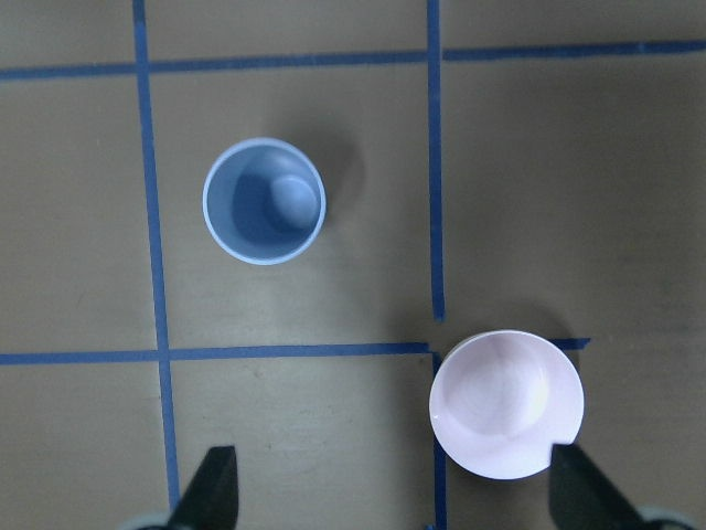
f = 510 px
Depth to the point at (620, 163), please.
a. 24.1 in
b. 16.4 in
b.
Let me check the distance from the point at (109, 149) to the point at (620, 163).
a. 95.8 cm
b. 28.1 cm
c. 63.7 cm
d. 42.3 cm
d.
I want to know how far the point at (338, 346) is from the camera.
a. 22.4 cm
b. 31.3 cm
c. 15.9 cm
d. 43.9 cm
d.
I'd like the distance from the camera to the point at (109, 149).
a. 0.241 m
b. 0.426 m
b.
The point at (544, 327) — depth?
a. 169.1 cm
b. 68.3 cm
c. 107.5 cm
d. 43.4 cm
d.
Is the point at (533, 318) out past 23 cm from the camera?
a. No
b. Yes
b.
